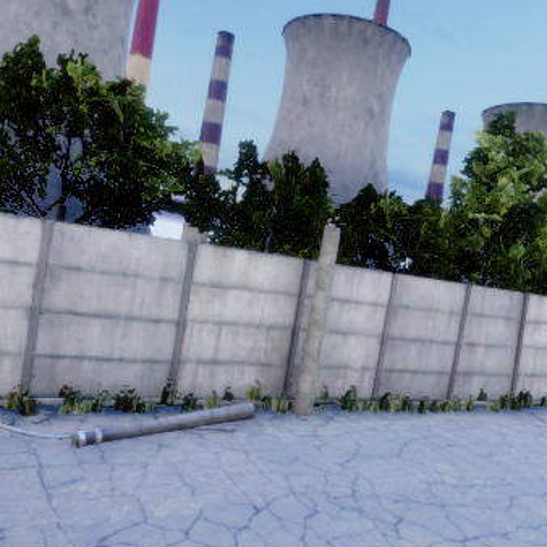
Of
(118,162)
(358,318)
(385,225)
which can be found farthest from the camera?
(385,225)

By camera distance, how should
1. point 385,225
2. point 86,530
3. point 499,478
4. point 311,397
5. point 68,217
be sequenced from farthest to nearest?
point 68,217, point 385,225, point 311,397, point 499,478, point 86,530

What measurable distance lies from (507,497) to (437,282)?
6936 millimetres

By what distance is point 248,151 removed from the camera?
17993mm

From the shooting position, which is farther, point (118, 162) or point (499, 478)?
point (118, 162)

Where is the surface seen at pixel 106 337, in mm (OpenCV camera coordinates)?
(-3619, 1413, 11660)

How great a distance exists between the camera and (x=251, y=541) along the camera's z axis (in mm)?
7138

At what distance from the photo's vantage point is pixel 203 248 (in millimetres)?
12271

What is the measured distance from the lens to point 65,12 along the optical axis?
70099 mm

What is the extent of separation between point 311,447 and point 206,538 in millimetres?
4030

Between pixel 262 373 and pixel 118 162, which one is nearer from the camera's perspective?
pixel 262 373

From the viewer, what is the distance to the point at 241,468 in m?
9.32

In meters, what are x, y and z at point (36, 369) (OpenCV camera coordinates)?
(-4.88, 2.02, 11.18)

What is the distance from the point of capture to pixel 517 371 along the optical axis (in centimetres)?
1713

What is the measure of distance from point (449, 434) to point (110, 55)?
7677 cm

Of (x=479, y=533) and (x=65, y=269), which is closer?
(x=479, y=533)

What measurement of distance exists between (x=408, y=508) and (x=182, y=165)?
12768 millimetres

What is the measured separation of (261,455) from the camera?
32.8ft

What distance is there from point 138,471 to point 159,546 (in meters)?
2.07

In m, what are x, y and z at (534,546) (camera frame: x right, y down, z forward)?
(4.18, 4.35, 7.97)

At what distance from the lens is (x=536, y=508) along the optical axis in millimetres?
9290

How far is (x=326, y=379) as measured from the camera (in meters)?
14.1

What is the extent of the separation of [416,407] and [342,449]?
191 inches
